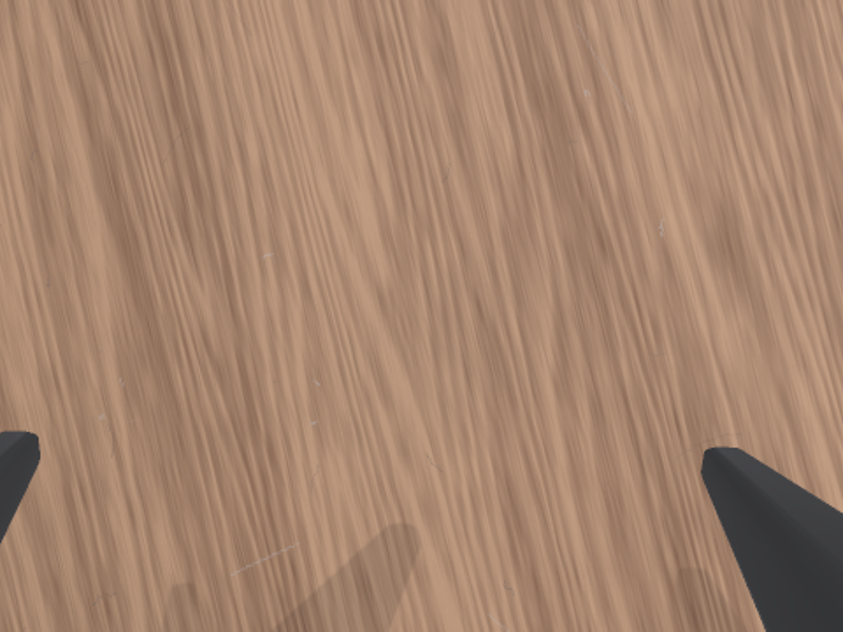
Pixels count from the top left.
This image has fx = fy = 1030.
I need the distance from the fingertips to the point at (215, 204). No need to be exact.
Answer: approximately 9 cm
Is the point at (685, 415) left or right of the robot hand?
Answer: right
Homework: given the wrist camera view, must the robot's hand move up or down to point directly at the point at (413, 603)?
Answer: down
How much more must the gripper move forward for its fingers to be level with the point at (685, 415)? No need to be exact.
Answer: approximately 5 cm
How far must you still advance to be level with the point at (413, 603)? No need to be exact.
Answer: approximately 5 cm
